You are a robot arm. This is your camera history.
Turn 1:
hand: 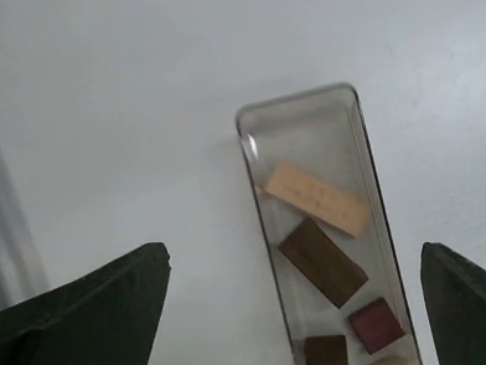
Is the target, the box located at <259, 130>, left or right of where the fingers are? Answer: left
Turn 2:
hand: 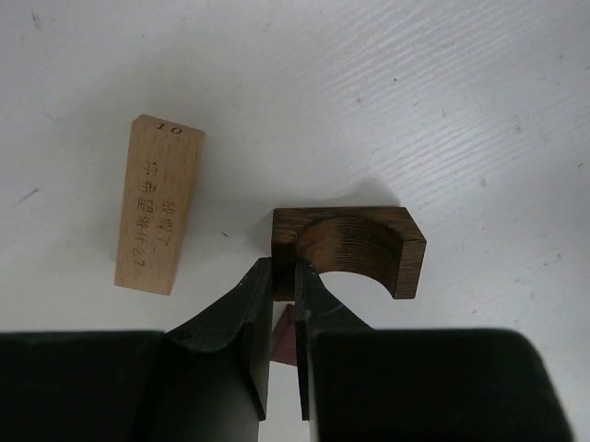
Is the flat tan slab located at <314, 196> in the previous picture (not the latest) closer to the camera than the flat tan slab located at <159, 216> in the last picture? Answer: no
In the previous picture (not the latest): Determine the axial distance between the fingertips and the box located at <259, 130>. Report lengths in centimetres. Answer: 18.9 centimetres
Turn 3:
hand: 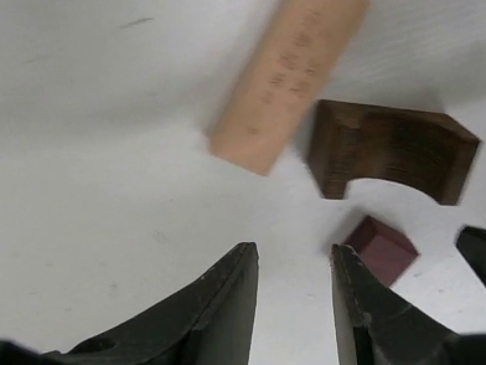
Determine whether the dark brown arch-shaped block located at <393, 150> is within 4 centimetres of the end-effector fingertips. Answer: no
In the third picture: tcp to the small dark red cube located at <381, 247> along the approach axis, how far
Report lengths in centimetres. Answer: 4.0 centimetres
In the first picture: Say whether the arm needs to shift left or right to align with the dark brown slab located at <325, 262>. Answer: right
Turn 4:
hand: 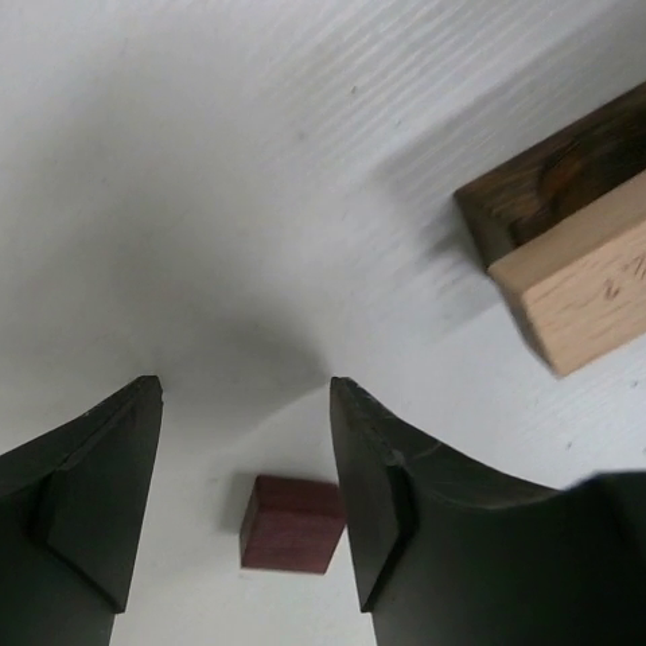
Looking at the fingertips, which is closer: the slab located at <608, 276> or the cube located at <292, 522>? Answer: the cube
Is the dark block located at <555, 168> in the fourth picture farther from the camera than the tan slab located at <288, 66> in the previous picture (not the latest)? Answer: no
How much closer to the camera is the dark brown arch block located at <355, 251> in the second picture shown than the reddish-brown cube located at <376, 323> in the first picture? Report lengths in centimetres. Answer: 19.2 centimetres
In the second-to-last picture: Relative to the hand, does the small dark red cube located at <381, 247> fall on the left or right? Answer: right
